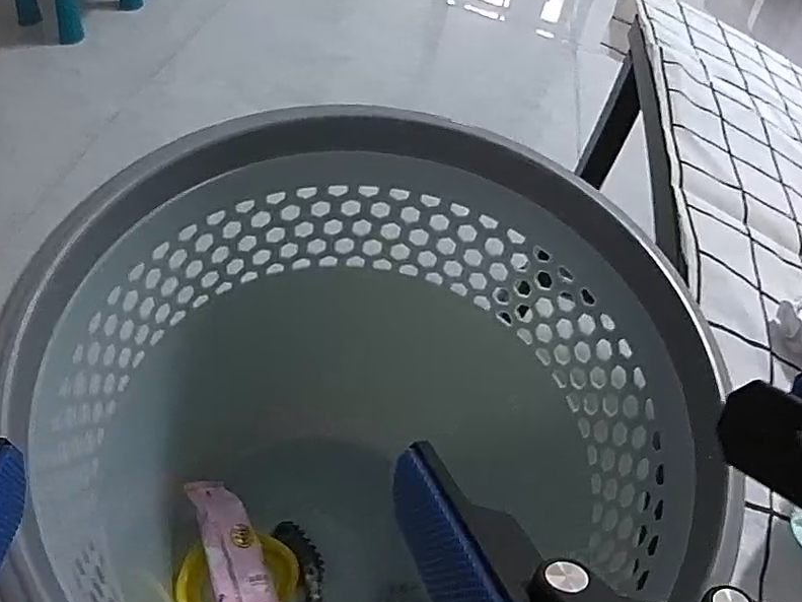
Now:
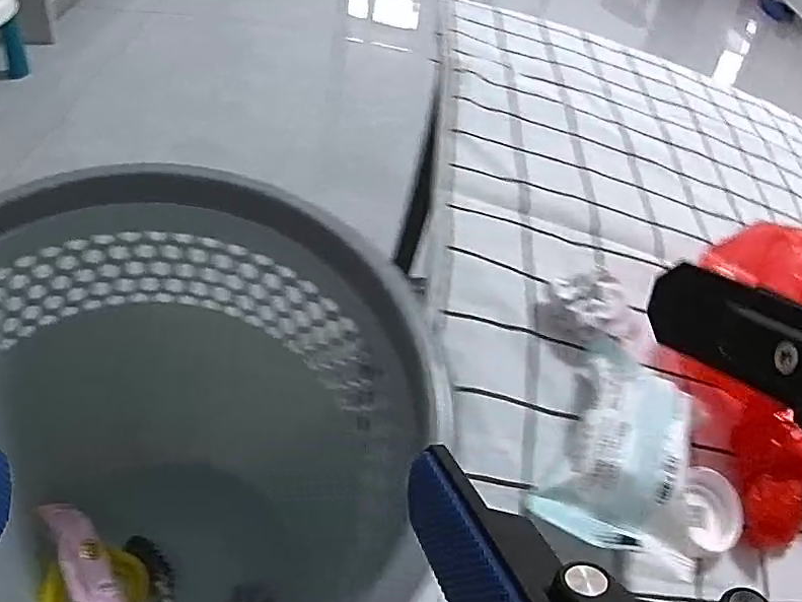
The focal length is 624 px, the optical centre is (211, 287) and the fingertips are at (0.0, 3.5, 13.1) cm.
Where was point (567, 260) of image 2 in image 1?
[784, 278]
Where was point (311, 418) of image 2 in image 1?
[518, 409]
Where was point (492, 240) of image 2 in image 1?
[726, 246]
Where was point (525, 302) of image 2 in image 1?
[763, 318]
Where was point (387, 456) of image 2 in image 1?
[635, 466]
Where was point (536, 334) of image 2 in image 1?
[773, 354]
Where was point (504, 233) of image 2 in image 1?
[734, 242]
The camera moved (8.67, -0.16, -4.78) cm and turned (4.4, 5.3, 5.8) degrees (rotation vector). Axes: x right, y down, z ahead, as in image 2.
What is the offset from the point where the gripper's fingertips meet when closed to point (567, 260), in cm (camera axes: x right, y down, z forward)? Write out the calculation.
In image 1: (784, 278)
Lens distortion: too large to triangulate
Depth ≈ 30.1 cm
Right of the camera ≈ 19.4 cm
Down from the camera ≈ -1.5 cm
Offset = (right, down, depth) - fingertips = (19.4, -1.5, 30.1) - (0.0, 3.5, 13.1) = (19.4, -5.0, 17.0) cm
Between the fingers? no
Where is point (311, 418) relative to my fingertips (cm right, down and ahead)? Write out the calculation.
In image 1: (518, 409)
Lens distortion: too large to triangulate
Depth ≈ 35.0 cm
Right of the camera ≈ 5.8 cm
Down from the camera ≈ 7.5 cm
Offset = (right, down, depth) - fingertips = (5.8, 7.5, 35.0) - (0.0, 3.5, 13.1) = (5.8, 4.0, 21.9) cm
Between the fingers? no
